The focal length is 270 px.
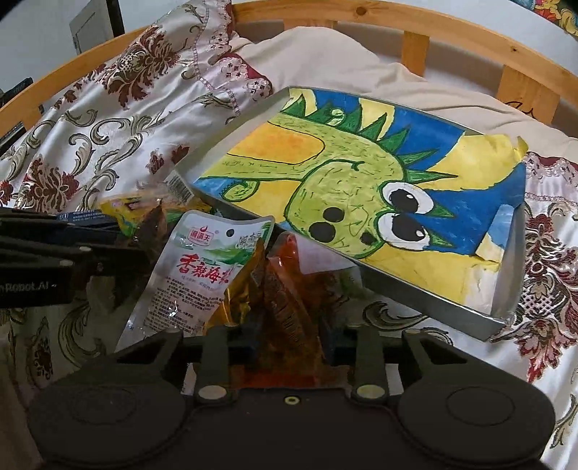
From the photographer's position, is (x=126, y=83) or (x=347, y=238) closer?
(x=347, y=238)

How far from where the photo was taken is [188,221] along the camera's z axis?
0.222 metres

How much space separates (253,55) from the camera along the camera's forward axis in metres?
0.389

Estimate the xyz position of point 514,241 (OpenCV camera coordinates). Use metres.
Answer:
(0.195, -0.007, 0.177)

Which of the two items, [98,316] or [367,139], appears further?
[367,139]

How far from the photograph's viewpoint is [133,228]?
18.9 cm

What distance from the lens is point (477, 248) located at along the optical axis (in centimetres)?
20.1

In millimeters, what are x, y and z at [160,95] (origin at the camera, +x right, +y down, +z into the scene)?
(-239, -279, 390)

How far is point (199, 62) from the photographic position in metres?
0.391

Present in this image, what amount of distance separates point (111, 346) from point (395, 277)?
9.07 inches

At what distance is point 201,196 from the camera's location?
0.253 meters

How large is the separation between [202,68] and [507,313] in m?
0.550

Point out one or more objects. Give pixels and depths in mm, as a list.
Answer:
- white packet (202, 275): 199 mm

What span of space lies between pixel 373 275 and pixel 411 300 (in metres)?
0.032

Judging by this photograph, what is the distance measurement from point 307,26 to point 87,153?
48.3 cm

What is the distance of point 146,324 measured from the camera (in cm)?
18.1

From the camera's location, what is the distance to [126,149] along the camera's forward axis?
0.289 m

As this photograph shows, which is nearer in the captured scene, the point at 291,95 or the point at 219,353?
the point at 219,353
